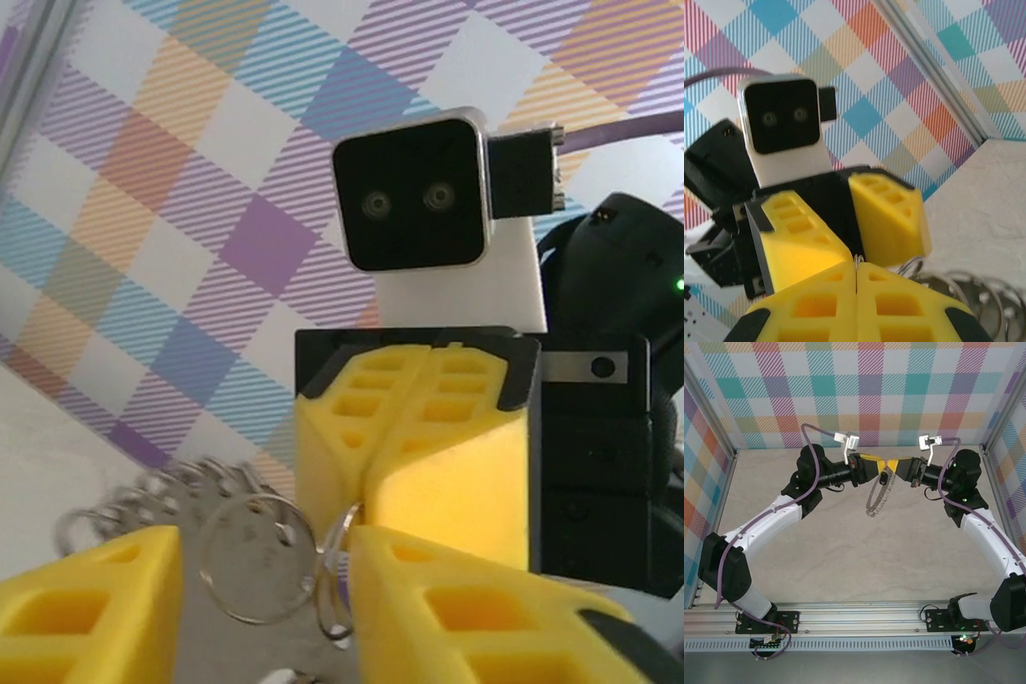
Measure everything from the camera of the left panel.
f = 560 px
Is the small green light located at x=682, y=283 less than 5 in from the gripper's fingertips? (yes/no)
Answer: No
